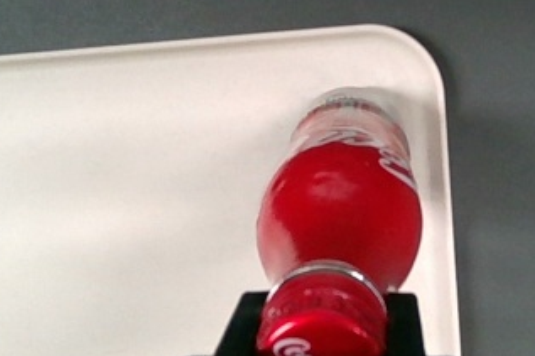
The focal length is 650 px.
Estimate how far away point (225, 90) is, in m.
0.317
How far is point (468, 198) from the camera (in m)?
0.316
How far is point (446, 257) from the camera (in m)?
0.318
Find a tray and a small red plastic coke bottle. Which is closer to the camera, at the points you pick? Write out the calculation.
Tray: at (36, 220), depth: about 33.3 cm
Small red plastic coke bottle: at (340, 216), depth: about 17.2 cm
Compare the depths: 17.2 < 33.3
Closer to the camera: small red plastic coke bottle
